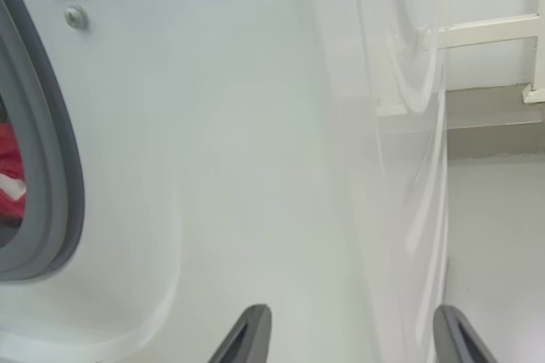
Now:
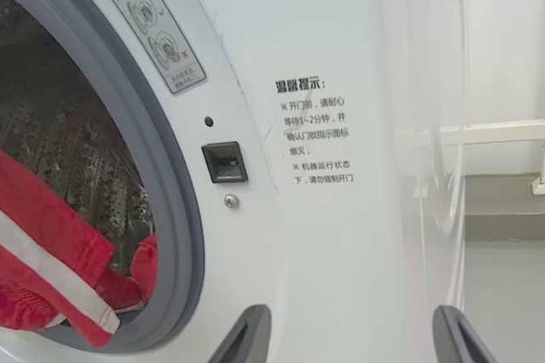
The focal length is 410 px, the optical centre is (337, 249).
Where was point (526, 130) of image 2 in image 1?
[515, 26]
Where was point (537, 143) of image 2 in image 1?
[527, 43]
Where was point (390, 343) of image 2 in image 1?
[327, 219]
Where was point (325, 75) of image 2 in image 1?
out of view
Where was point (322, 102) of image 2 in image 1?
out of view
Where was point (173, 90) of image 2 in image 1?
out of view
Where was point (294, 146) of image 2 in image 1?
out of view
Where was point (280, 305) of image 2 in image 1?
[174, 181]
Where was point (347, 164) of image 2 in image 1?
out of view
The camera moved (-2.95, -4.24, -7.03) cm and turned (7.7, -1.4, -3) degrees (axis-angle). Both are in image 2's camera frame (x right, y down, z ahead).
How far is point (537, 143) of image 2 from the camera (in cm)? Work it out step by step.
In image 1: (527, 43)
Lens distortion: small
With the camera's turn undone = (527, 43) rotated by (-7.7, 1.4, 3) degrees = (537, 116)
Parallax in y = 116 - 143 = -27 px
Pixels from centre = 116 - 249 = -133 px
Depth = (focal length * move down - pixels from centre * move ahead) / parallax = (410 * (-4.24) - (-133) * (-7.03)) / (-27) = (-1738.4 - 934.99) / (-27) = -2673.39 / (-27) = 99.0 cm
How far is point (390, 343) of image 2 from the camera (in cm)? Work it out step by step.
In image 1: (327, 219)
Lens distortion: small
With the camera's turn undone = (327, 219) rotated by (-7.7, 1.4, 3) degrees = (337, 274)
Parallax in y = 274 - 343 = -69 px
Pixels from centre = 274 - 249 = 25 px
Depth = (focal length * move down - pixels from centre * move ahead) / parallax = (410 * (-4.24) - 25 * (-7.03)) / (-69) = (-1738.4 - (-175.75)) / (-69) = -1562.65 / (-69) = 22.6 cm
